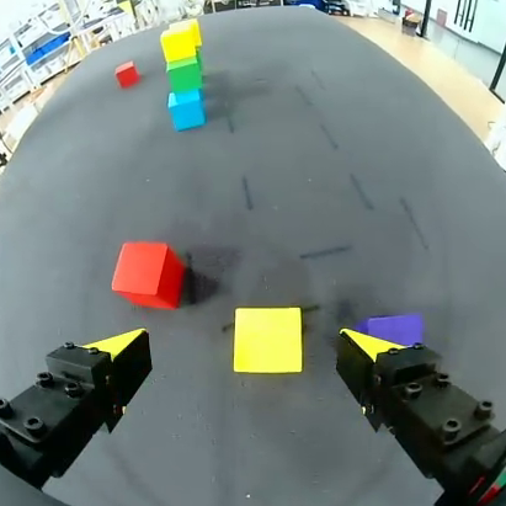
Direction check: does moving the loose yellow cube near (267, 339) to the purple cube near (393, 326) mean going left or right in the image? right
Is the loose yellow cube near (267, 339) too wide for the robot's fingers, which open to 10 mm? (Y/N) Y
